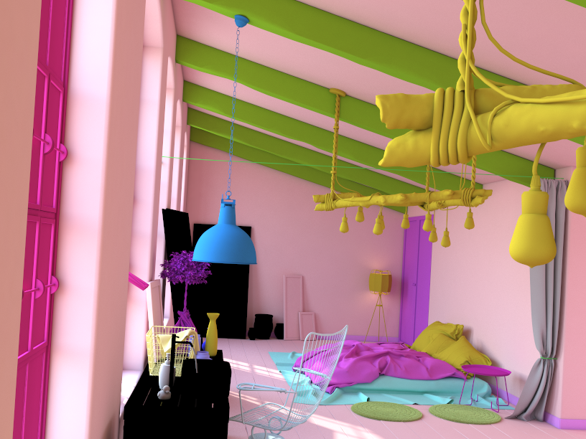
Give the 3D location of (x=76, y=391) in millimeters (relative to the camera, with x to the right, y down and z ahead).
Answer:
(-992, 788, 2870)

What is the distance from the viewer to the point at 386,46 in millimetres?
5267

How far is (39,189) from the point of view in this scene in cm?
256

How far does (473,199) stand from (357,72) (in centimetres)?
170

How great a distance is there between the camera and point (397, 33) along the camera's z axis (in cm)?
520

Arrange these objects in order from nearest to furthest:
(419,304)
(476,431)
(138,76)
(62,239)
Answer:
1. (62,239)
2. (138,76)
3. (476,431)
4. (419,304)

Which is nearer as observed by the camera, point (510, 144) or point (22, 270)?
point (510, 144)

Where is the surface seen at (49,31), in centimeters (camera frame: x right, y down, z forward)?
(-100, -78, 261)

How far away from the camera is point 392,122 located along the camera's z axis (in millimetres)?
1607

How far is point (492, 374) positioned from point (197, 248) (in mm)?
4630

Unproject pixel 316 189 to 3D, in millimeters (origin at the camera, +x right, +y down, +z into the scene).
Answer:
(472, -604, 12993)

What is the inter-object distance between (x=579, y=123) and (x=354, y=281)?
1180 cm

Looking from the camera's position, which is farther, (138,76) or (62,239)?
(138,76)

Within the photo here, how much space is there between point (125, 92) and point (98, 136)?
1.75 feet

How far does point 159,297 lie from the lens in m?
5.70

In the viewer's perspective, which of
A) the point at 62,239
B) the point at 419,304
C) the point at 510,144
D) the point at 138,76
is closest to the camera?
the point at 510,144

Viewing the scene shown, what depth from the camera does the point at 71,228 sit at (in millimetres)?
2894

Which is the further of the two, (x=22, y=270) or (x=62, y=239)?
(x=62, y=239)

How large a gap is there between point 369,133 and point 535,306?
122 inches

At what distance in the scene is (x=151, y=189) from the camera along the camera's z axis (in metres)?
5.50

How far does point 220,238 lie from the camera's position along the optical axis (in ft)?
16.1

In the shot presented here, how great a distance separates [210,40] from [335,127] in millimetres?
1667

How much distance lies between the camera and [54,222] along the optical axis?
2833mm
